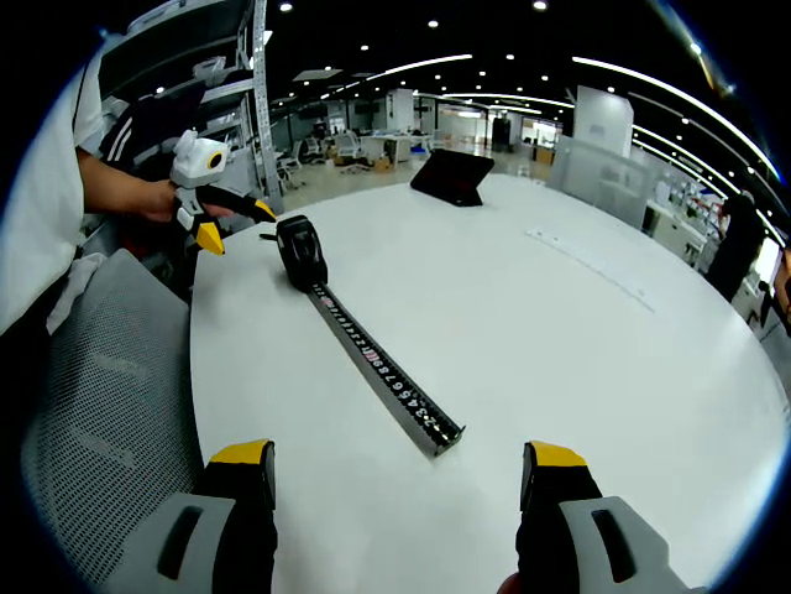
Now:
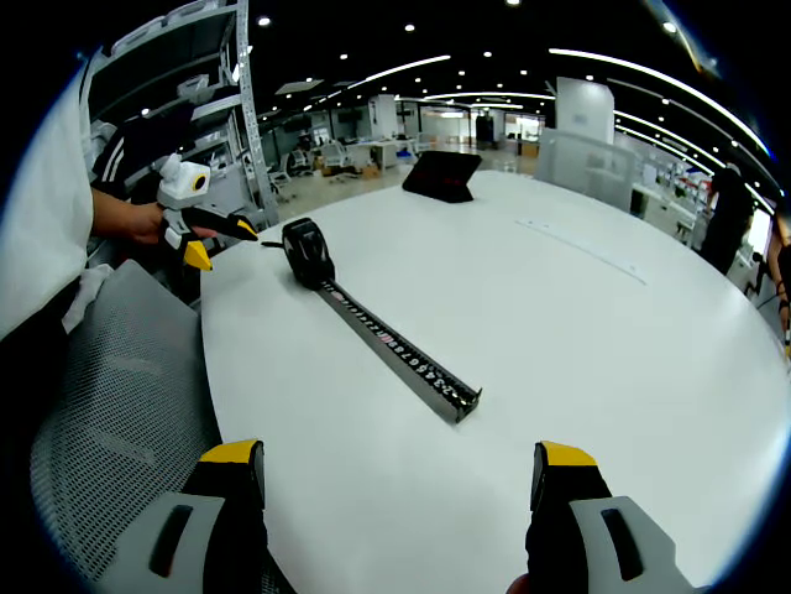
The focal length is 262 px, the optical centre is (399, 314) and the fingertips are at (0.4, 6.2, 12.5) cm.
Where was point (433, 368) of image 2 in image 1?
[417, 395]
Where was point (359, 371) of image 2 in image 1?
[340, 389]
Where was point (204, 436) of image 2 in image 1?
[184, 441]
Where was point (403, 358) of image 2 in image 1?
[387, 380]
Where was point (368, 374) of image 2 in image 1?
[352, 390]
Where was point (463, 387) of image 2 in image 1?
[446, 420]
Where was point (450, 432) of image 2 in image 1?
[429, 465]
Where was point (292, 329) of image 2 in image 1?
[278, 334]
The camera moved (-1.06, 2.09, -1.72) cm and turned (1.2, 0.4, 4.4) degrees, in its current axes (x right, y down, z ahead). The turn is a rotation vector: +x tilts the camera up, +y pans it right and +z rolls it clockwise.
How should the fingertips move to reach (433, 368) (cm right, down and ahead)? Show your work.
Same point in image 1: (417, 395)
Lens distortion: too large to triangulate
Depth ≈ 21.2 cm
Right of the camera = (x - centre x) · depth / focal length = (433 - 399) · 21.2 / 262 = 2.8 cm
Down from the camera = (y - centre y) · depth / focal length = (368 - 314) · 21.2 / 262 = 4.4 cm
From the fingertips = (right, down, depth) - fingertips = (2.8, 4.4, 21.2) - (0.4, 6.2, 12.5) = (2.4, -1.8, 8.7) cm
Between the fingers? no
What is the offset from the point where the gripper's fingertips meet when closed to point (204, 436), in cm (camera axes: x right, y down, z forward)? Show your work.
Same point in image 1: (184, 441)
Lens distortion: too large to triangulate
Depth ≈ 19.1 cm
Right of the camera ≈ -20.0 cm
Down from the camera ≈ 12.4 cm
From the fingertips = (right, down, depth) - fingertips = (-20.0, 12.4, 19.1) - (0.4, 6.2, 12.5) = (-20.4, 6.2, 6.6) cm
Between the fingers? no
